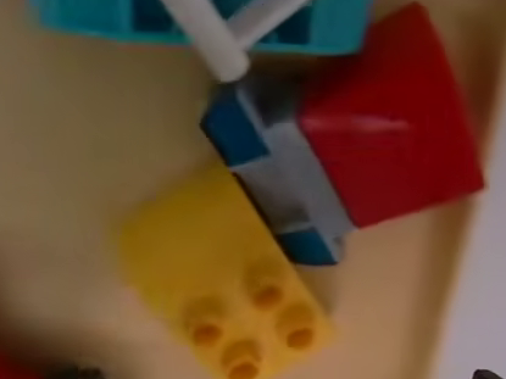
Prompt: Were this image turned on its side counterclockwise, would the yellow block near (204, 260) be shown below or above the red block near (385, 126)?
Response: below

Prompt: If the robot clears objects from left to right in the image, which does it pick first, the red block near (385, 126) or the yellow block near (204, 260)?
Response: the yellow block

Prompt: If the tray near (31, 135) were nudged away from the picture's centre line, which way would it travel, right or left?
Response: left

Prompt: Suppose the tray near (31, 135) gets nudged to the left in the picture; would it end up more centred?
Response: no

